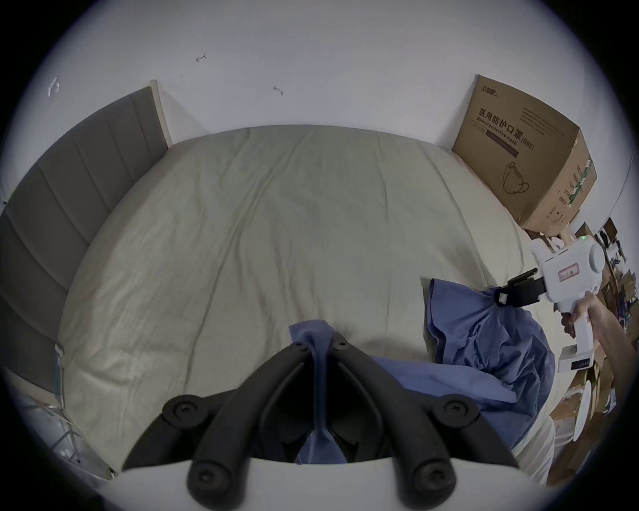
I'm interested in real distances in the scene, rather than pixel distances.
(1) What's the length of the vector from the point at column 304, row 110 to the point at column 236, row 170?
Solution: approximately 49.3 cm
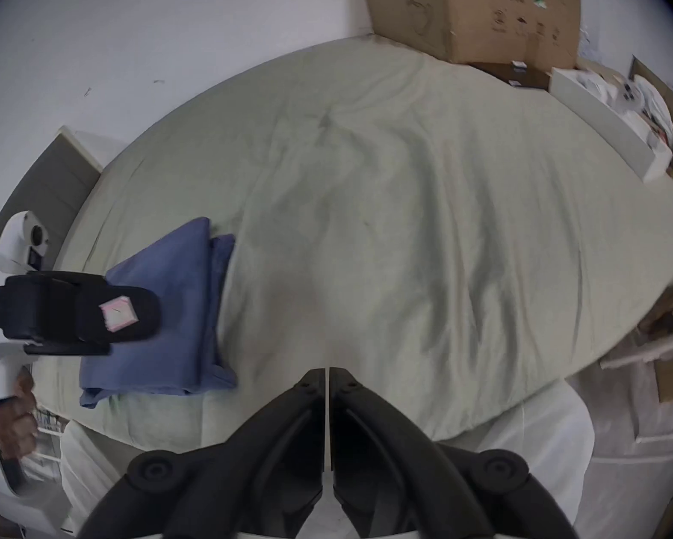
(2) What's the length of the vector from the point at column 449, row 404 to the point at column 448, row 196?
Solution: approximately 18.6 cm
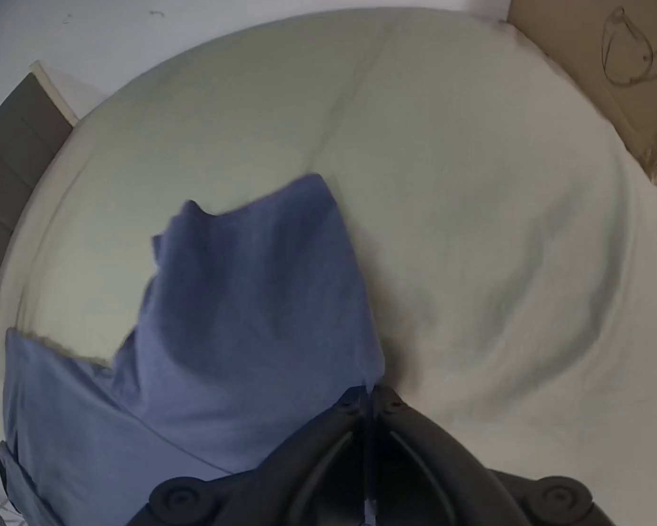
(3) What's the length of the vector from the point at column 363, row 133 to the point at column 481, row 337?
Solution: approximately 18.2 cm
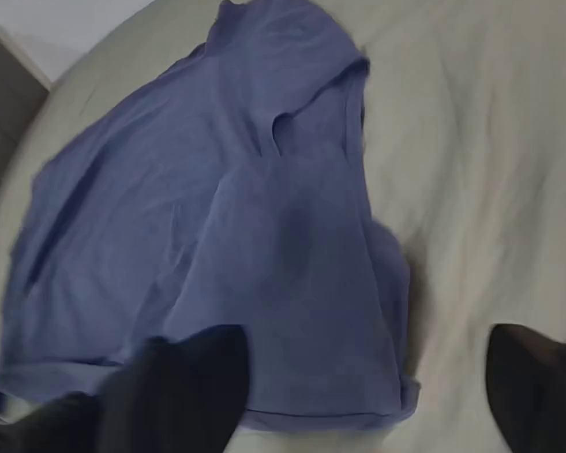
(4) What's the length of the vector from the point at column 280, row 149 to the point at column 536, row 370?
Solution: approximately 25.7 cm
